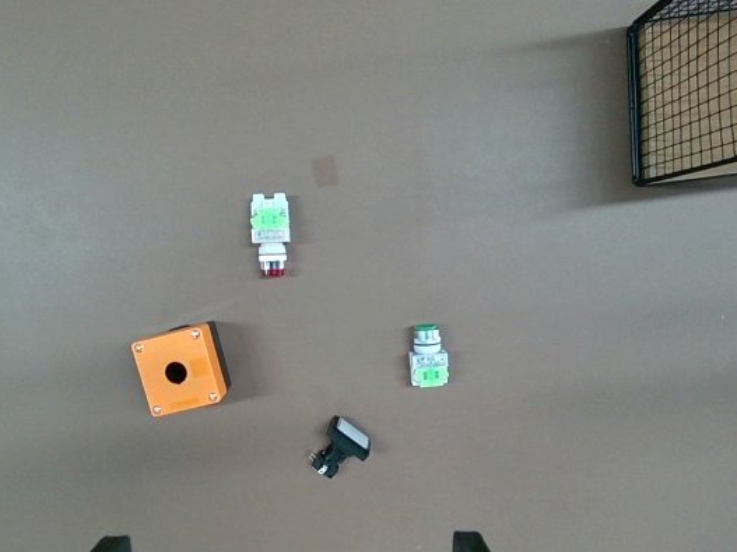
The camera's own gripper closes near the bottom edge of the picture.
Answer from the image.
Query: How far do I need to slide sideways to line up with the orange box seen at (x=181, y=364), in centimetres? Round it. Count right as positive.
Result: -14
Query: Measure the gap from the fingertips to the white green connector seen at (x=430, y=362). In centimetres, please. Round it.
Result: 41
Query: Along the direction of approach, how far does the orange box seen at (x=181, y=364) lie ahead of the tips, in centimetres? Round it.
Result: 37
